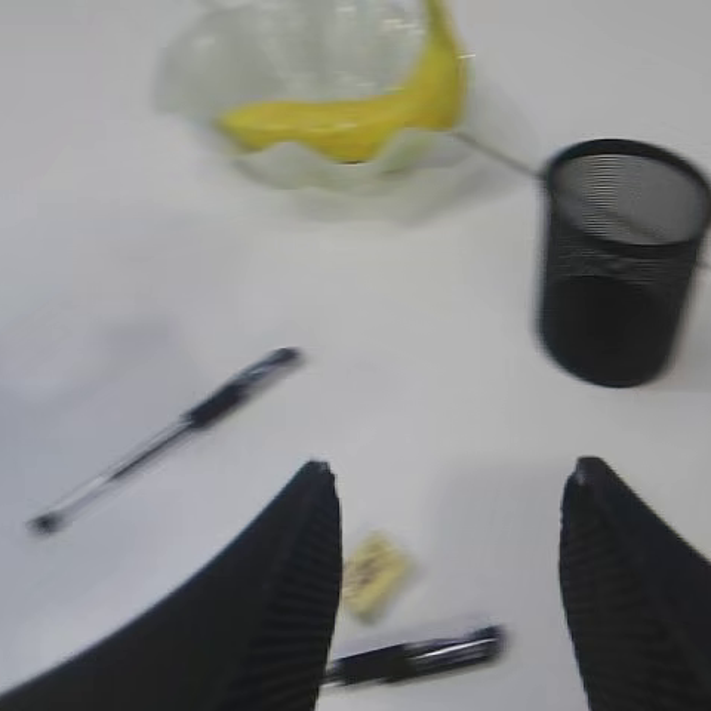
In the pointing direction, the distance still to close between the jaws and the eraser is 140 mm.
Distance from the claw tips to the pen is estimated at 201 mm.
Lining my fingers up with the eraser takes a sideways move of 29 mm left.
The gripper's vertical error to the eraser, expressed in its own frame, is 150 mm down.
